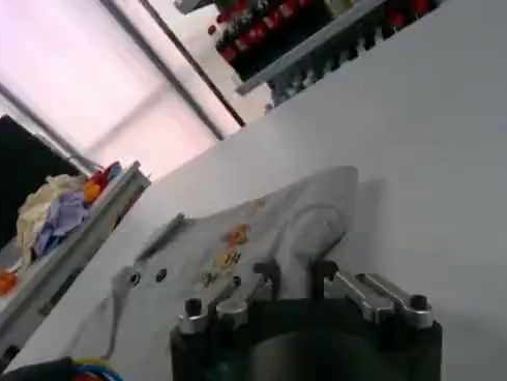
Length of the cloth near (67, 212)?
21.6 centimeters
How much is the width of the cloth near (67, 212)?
8.7 centimeters
